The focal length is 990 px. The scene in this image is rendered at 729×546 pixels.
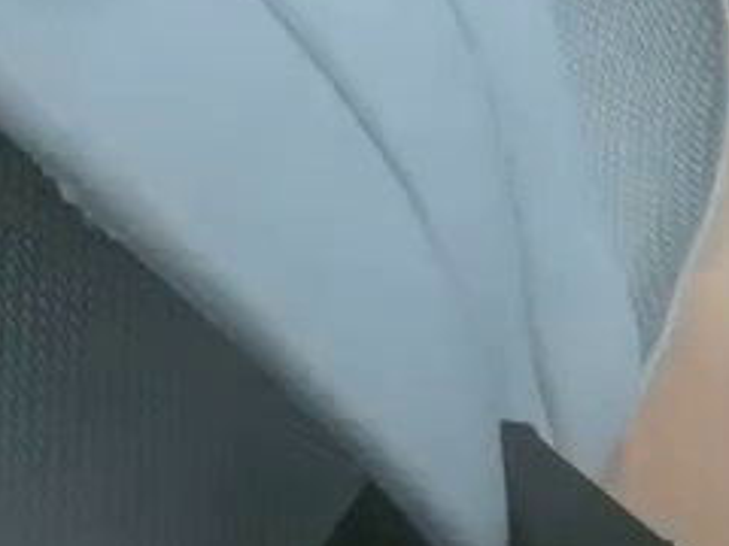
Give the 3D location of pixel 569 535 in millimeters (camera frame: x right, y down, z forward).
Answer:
(16, 21, 77)

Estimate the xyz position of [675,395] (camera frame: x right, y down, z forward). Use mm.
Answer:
(129, 51, 404)

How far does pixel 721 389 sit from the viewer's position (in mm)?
414

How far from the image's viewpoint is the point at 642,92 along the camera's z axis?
155mm

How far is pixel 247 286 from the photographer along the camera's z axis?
0.085 m

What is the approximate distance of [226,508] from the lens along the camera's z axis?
0.123m

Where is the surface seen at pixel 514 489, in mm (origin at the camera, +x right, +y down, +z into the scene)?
(14, 20, 88)

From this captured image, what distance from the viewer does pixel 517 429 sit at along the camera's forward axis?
0.343 feet

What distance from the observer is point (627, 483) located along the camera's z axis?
1.232 ft

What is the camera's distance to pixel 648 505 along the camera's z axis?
37.4 cm

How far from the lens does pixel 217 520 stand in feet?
0.406

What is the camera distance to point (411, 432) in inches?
3.47
